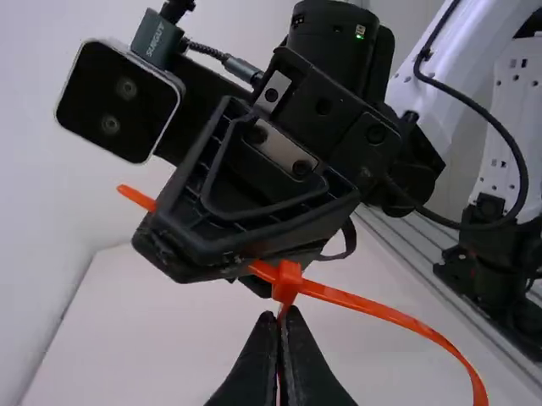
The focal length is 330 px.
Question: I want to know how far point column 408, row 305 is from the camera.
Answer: 54.2 centimetres

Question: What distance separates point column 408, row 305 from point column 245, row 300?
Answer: 28.7 centimetres

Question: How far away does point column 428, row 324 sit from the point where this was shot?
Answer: 50.2 centimetres

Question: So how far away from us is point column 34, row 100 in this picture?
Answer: 71.0 centimetres

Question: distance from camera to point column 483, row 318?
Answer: 46.9 centimetres

